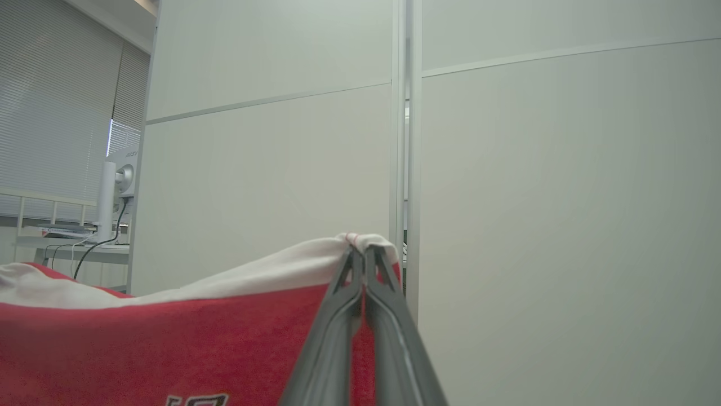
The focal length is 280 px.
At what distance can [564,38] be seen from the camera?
628mm

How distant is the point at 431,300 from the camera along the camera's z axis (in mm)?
671

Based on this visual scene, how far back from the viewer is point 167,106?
0.96 meters

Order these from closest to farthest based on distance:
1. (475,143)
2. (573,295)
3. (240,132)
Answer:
(573,295) < (475,143) < (240,132)

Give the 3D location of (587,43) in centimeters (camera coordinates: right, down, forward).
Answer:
(52.0, -41.7, 60.9)

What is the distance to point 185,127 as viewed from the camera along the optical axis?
0.94 meters

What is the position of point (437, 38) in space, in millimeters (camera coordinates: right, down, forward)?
(203, -493, 722)

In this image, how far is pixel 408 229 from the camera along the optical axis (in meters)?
0.71

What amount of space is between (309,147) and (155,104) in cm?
61.9

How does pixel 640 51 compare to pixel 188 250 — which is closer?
pixel 640 51

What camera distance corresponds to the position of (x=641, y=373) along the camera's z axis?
49.9 cm

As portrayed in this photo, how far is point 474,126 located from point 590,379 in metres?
0.59

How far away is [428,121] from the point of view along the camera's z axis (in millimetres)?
724

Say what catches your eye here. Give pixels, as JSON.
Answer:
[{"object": "garment", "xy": [169, 338]}]

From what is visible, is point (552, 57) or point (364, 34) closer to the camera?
point (552, 57)

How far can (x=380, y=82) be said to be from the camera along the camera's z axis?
28.98 inches

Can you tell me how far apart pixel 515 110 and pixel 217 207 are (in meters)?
0.91

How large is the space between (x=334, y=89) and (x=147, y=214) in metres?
0.85
